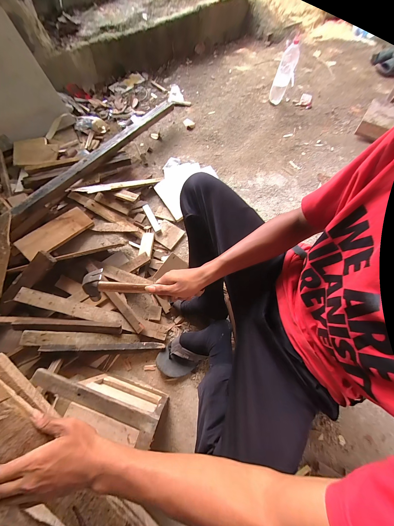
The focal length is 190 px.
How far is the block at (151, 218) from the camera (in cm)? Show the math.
Edges: (144, 204), (159, 232)
True span ≈ 15.3 cm
Span in pixels = √((159 − 144)² + (232 − 204)²) = 32 px
Distance = focal length × true span ÷ span in pixels = 190 × 15.3 ÷ 32 = 90.8 cm
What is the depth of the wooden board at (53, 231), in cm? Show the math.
Edges: (21, 253), (87, 215)
True span ≈ 33.2 cm
Span in pixels = √((87 − 21)² + (253 − 215)²) = 76 px
Distance = focal length × true span ÷ span in pixels = 190 × 33.2 ÷ 76 = 83.0 cm
